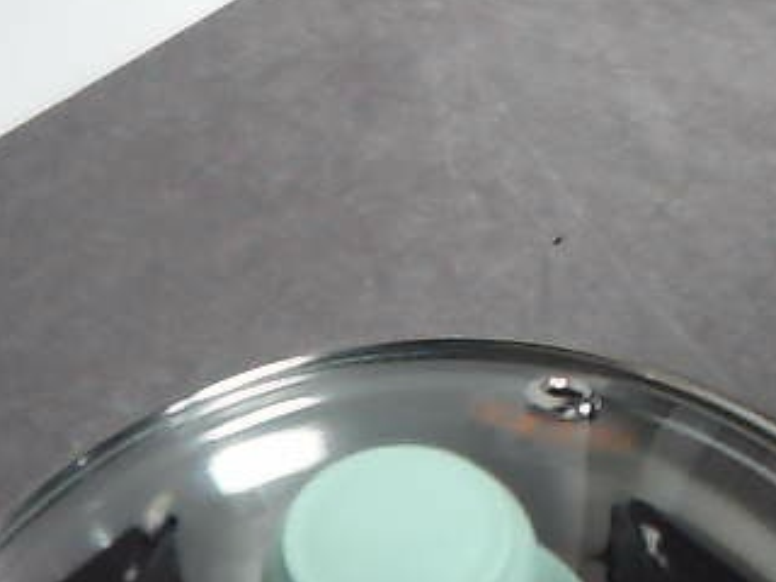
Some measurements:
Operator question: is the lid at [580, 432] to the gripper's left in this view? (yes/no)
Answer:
No.
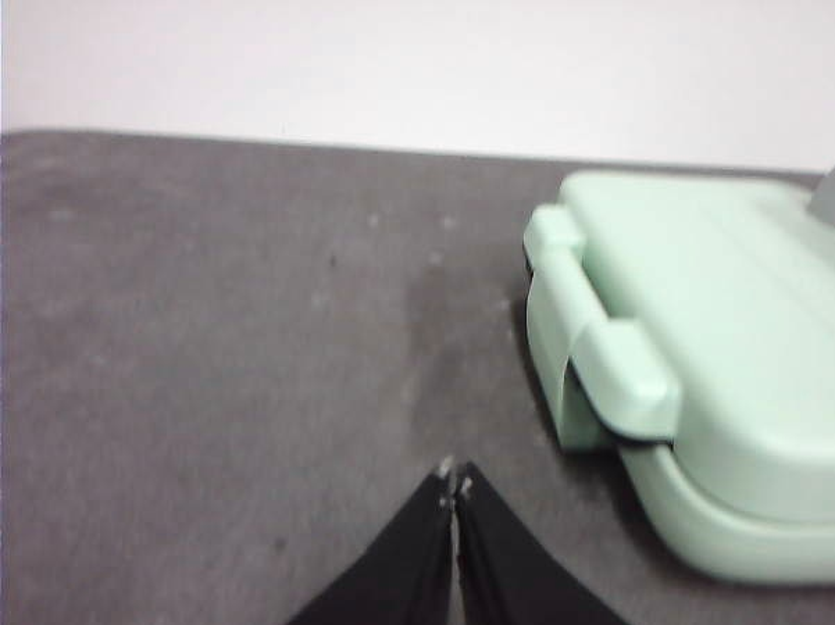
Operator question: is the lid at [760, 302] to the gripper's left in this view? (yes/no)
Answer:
No.
